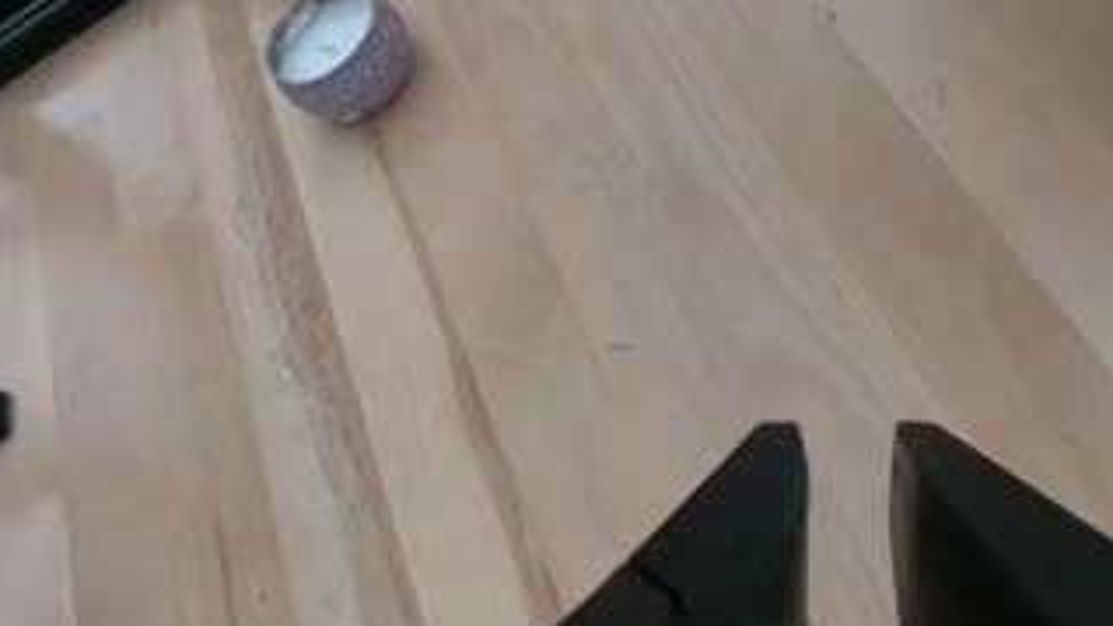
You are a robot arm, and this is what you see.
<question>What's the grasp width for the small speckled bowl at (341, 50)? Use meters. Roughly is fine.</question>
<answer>Approx. 0.06 meters.</answer>
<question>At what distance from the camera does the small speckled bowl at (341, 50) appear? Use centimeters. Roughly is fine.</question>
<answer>Approx. 49 centimeters.</answer>
